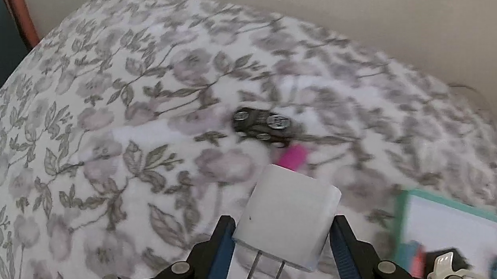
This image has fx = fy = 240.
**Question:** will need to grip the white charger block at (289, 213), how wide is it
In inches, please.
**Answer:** 1.6 inches

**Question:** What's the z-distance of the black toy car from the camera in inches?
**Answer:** 10.3 inches

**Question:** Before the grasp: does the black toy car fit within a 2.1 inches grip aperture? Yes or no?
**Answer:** yes

